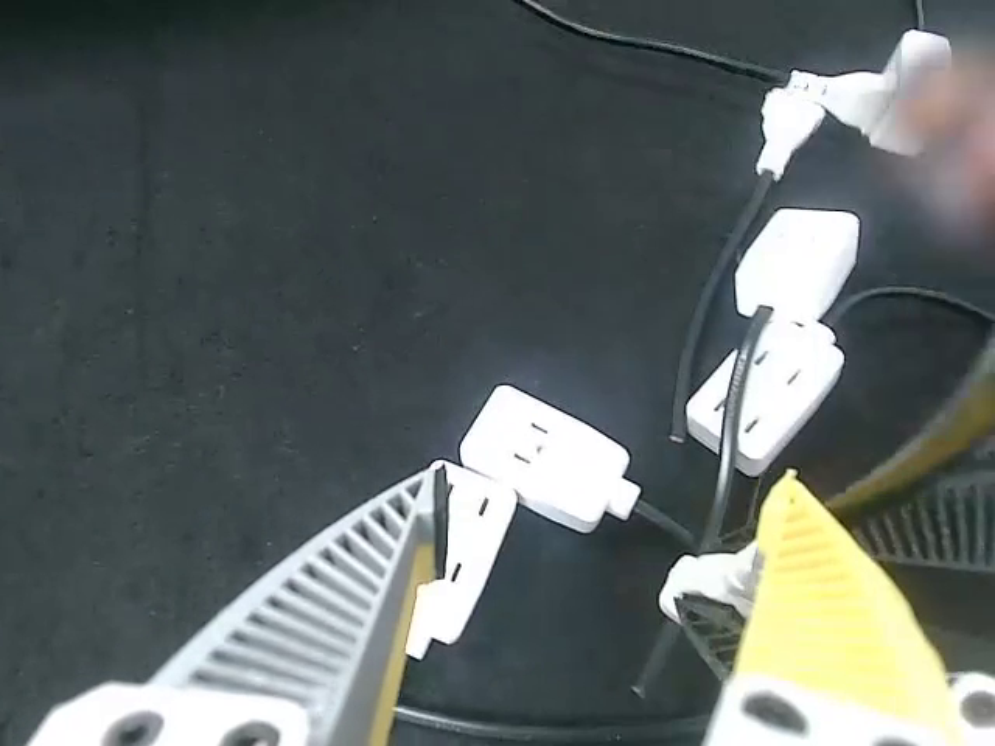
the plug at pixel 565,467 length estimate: 6 cm.
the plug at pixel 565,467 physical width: 3 cm.
